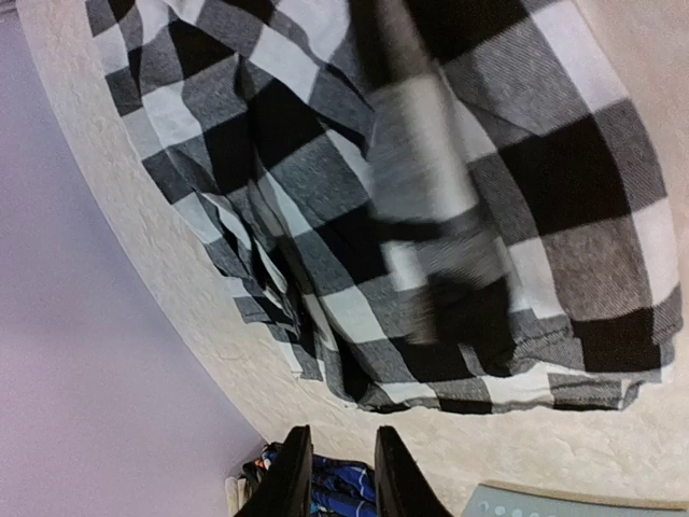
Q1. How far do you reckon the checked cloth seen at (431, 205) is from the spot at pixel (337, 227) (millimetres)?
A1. approximately 51 millimetres

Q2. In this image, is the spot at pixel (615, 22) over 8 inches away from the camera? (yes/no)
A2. no

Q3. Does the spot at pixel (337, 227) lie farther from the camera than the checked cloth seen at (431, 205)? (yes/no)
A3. yes

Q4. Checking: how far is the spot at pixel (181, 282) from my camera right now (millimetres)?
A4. approximately 366 millimetres

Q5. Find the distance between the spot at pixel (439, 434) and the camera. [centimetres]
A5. approximately 24.8 centimetres

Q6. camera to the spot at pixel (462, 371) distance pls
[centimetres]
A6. approximately 19.0 centimetres

